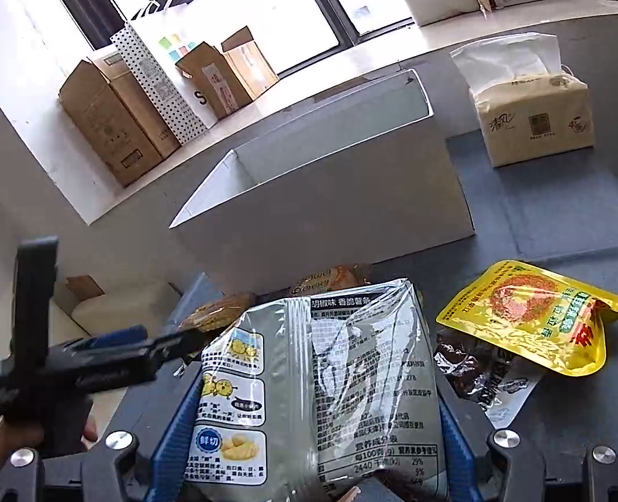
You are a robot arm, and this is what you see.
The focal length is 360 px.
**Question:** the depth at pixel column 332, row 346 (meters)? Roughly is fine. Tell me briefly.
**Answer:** Measured from the camera, pixel column 332, row 346 is 0.10 meters away.

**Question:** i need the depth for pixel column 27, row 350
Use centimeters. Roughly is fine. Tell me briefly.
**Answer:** From the viewpoint of this photo, pixel column 27, row 350 is 16 centimeters away.

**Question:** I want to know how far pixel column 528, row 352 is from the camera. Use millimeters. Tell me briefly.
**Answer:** Pixel column 528, row 352 is at a depth of 173 millimeters.

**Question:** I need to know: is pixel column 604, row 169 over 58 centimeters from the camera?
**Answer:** nope

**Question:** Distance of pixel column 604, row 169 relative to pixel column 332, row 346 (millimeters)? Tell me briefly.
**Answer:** Pixel column 604, row 169 lies at a distance from pixel column 332, row 346 of about 359 millimeters.

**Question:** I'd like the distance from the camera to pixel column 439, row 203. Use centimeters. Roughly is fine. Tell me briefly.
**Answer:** The estimated depth of pixel column 439, row 203 from the camera is 29 centimeters.

